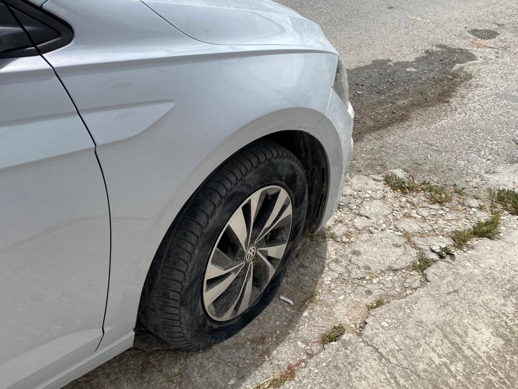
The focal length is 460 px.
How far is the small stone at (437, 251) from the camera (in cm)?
245.9
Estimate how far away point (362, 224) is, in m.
2.635
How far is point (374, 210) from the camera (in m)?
2.721
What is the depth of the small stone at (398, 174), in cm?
301.4
